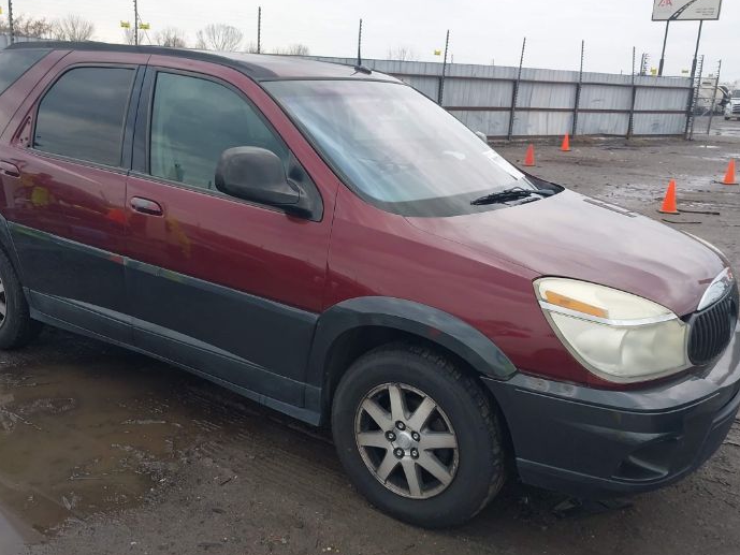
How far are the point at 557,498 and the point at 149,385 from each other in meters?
2.36

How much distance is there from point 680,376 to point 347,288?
129 cm

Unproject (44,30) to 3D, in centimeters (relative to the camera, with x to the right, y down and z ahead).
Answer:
(-1009, -766, 2162)

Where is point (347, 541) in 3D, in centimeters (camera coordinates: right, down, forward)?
(-9, 106, 286)

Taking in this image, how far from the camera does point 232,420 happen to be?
380cm

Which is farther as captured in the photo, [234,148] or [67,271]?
[67,271]

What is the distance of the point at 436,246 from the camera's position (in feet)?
9.10

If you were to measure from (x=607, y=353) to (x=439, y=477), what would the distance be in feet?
2.69

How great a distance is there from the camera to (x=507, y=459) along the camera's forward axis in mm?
2796

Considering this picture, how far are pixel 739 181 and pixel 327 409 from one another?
14.9m

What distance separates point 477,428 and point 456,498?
1.07 ft

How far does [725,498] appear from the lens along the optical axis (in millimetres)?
3305

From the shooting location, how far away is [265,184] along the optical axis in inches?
117

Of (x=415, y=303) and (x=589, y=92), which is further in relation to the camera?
(x=589, y=92)

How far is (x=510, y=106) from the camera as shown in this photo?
23.1 meters

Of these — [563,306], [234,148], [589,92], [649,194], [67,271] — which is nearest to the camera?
[563,306]

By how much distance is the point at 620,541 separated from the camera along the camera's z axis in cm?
298

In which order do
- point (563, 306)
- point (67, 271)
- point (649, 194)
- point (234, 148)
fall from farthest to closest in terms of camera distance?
point (649, 194) → point (67, 271) → point (234, 148) → point (563, 306)

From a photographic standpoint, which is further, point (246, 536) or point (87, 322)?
point (87, 322)

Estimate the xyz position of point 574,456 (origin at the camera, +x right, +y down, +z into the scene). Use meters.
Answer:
(0.73, 0.64, 2.58)

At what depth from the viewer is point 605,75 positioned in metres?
26.5

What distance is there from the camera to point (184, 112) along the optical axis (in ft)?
11.5

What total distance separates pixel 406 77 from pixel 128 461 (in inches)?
726
